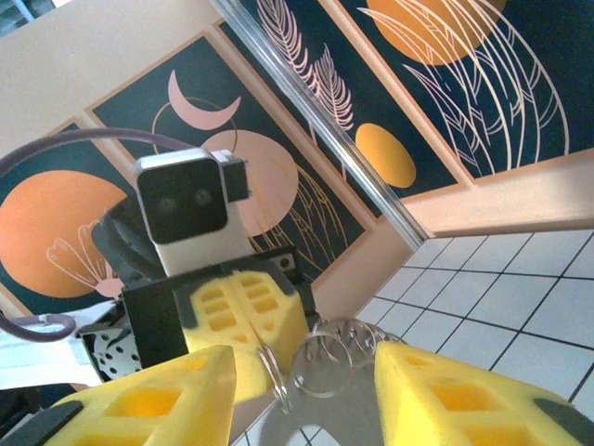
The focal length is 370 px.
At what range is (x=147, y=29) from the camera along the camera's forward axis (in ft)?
2.676

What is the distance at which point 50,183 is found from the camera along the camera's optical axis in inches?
29.21

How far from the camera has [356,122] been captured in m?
0.830

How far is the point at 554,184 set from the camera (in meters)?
0.552

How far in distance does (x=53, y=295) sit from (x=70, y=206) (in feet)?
0.594

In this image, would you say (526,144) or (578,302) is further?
(526,144)

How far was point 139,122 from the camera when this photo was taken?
80.0cm

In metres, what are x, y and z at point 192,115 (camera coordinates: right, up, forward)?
(-0.238, 0.253, 0.834)

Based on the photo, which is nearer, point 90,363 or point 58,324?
point 90,363

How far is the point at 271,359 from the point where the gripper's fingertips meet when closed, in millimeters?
40

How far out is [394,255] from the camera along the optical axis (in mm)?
945

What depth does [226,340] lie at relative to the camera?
0.137 m

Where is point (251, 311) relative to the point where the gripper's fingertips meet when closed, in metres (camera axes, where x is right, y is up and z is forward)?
(-0.021, -0.001, 0.059)

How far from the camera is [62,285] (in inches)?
29.04

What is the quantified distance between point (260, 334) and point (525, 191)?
618 mm

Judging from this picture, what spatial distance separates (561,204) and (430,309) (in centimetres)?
26.7

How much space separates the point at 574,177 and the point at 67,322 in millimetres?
653

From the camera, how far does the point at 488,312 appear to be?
21.12 inches

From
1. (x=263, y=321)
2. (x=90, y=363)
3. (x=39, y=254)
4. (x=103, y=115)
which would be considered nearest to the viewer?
(x=263, y=321)

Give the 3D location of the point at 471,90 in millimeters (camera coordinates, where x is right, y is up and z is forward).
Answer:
(264, 206, 552)

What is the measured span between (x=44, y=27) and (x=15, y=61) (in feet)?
0.308

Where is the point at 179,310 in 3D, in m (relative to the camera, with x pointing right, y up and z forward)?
(-0.051, -0.036, 0.158)

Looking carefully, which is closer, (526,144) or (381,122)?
(526,144)

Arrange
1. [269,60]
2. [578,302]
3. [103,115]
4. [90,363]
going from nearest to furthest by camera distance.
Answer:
[90,363] → [578,302] → [103,115] → [269,60]

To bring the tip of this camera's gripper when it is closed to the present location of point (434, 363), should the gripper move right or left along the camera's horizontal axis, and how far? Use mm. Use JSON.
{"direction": "right", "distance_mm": 27}

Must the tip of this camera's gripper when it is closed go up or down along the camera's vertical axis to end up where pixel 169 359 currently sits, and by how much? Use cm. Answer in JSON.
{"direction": "down", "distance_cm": 3.5}

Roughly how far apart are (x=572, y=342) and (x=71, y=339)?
0.504 metres
